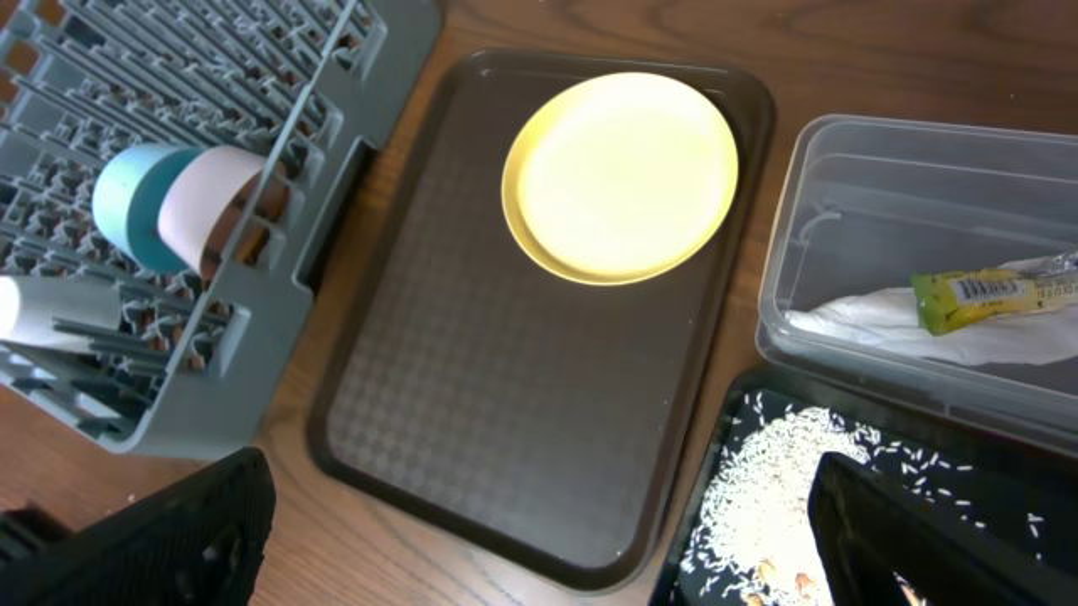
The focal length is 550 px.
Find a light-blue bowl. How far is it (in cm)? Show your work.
Pixel: (140, 174)
Edges: (135, 260), (151, 143)
Span in the image = √((151 - 135)² + (260 - 143)²) = 118 px
Real span ≈ 9.8 cm
Depth = focal length · real span / span in the image = 550 · 9.8 / 118 = 45.7 cm
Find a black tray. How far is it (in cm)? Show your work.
Pixel: (507, 396)
Edges: (466, 538), (603, 59)
Span in the image = √((603 - 466)² + (538 - 59)²) = 498 px
Real span ≈ 41.1 cm
Depth = focal length · real span / span in the image = 550 · 41.1 / 498 = 45.4 cm
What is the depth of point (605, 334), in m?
0.416
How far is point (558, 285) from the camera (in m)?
0.439
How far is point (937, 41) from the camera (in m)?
0.402
